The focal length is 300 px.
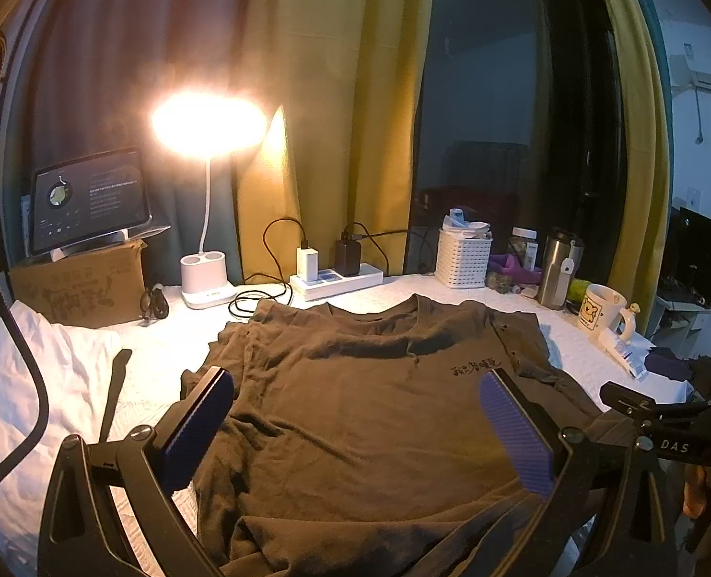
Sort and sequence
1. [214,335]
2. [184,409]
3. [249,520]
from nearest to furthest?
[184,409], [249,520], [214,335]

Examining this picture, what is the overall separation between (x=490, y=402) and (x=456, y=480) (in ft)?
0.599

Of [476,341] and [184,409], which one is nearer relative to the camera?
[184,409]

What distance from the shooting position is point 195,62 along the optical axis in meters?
0.339

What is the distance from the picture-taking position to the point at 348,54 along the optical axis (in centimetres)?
42.7

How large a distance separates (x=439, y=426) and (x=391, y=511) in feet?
0.373

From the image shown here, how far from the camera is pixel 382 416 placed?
0.295 m

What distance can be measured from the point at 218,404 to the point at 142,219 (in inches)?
18.20

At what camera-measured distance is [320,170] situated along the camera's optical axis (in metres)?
0.523

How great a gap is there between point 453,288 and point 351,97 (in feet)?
1.473

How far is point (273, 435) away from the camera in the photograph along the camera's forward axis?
0.258m

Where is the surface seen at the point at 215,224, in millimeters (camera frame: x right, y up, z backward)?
(-264, 120, -502)

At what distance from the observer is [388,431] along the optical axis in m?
0.275

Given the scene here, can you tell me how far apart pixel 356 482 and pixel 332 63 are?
0.615 m

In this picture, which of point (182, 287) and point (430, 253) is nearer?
point (182, 287)

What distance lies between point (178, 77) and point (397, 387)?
606 mm

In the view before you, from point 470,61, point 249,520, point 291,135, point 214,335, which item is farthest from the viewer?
point 470,61

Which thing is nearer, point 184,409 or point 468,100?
point 184,409

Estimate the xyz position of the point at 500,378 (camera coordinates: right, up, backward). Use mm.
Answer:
(52, -33, -94)

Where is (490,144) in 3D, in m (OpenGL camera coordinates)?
(0.404, 0.430, -0.740)

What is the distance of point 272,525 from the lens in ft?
0.435

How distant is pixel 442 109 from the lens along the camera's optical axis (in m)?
0.611

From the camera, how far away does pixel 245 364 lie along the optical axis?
0.327 m
